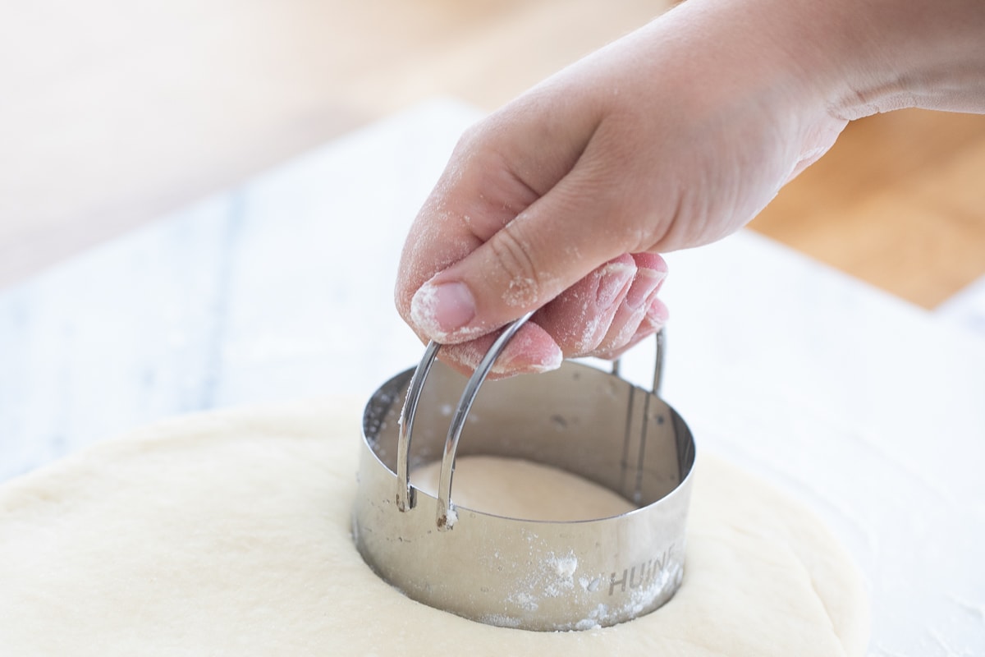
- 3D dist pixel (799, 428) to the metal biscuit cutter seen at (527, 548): 189 mm.
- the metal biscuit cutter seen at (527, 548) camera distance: 346 mm.
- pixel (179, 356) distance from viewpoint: 506 mm.
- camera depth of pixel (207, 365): 505 mm.
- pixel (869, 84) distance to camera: 332 mm.
